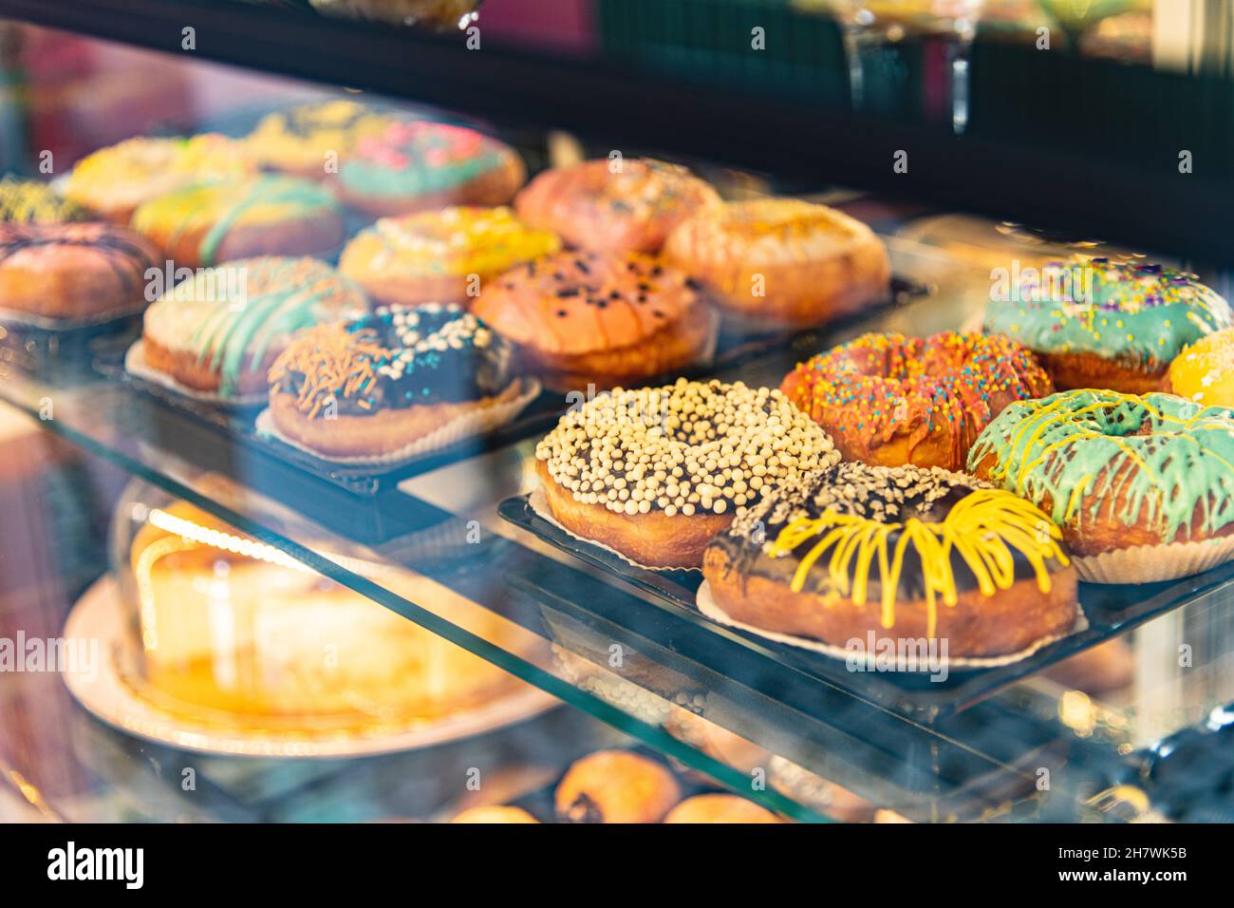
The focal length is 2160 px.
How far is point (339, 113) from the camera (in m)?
1.102
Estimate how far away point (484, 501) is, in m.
0.691
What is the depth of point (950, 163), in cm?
44.3
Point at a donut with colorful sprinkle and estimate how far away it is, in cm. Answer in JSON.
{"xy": [913, 393], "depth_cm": 67.0}
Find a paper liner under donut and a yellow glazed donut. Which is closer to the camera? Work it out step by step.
Paper liner under donut: at (911, 616), depth ≈ 56.8 cm
Yellow glazed donut: at (442, 252), depth ≈ 87.5 cm
Depths: 56.8 < 87.5
Closer: paper liner under donut
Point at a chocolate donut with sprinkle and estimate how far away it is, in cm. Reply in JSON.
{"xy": [387, 379], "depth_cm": 71.8}
